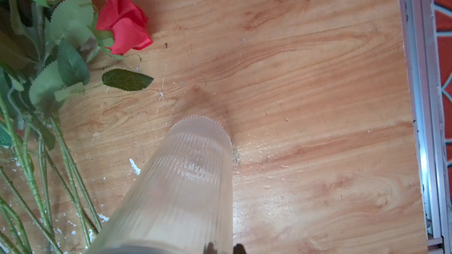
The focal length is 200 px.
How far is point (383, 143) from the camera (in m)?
0.268
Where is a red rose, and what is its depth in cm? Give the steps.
Position in the image: (122, 17)
Edge pixels: (101, 30), (139, 7)
Span in pixels = sqrt((139 - 101)^2 + (30 - 7)^2) = 44 px
Physical span: about 4.4 cm
Depth = focal length * physical span / span in pixels = 200 * 4.4 / 44 = 20.0 cm
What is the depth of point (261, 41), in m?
0.255
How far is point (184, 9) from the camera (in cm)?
25.4
